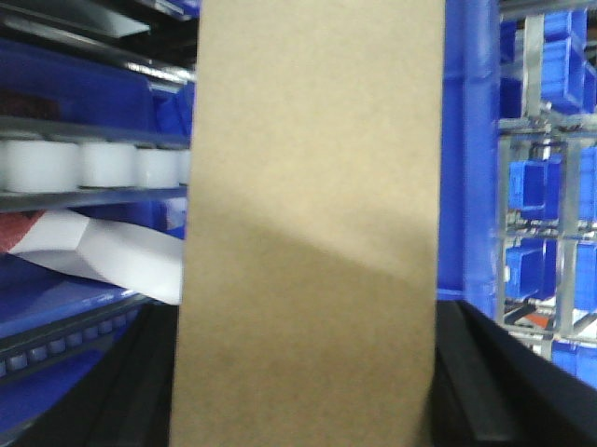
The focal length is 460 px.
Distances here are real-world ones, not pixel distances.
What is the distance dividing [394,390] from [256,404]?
26mm

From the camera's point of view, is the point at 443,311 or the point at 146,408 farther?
the point at 443,311

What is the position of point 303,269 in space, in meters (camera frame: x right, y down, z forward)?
(0.001, 0.012, 0.091)

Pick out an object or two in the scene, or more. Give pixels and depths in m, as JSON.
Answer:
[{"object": "cardboard box", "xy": [312, 234], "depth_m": 0.092}]

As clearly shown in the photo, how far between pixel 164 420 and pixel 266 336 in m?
0.023

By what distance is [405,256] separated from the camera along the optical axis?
0.092 meters

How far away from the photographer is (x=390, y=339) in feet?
0.293

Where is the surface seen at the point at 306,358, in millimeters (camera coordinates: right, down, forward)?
(2, 29, 89)

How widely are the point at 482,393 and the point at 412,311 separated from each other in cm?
1.8

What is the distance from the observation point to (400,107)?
9.4 centimetres

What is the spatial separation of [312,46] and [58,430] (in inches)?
3.63

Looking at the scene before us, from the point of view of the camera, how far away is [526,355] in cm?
10.7

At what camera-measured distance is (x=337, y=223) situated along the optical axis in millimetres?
92

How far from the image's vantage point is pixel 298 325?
0.090m

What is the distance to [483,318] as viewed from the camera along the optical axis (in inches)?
4.30

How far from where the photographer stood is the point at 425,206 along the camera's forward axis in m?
0.093
